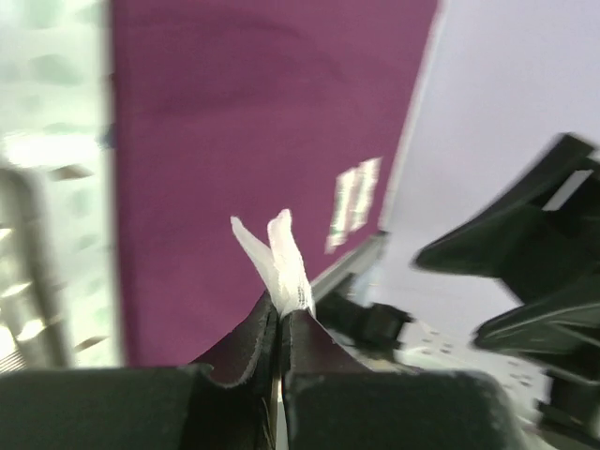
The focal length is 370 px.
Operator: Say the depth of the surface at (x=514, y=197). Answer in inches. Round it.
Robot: 8 inches or so.
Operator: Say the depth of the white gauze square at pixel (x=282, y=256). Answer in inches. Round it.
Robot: 5 inches or so.
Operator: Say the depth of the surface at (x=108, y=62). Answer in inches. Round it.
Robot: 7 inches or so.
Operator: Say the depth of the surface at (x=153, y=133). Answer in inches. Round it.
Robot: 9 inches or so.
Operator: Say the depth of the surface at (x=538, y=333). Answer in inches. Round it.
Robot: 7 inches or so.
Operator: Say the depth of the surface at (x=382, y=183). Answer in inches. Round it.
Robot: 27 inches or so.
